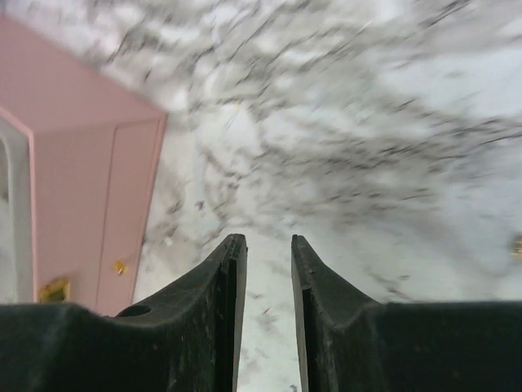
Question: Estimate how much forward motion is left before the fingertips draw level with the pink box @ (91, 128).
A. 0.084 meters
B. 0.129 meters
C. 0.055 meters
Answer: C

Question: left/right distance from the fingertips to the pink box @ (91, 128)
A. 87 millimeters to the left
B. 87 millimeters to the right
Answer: A

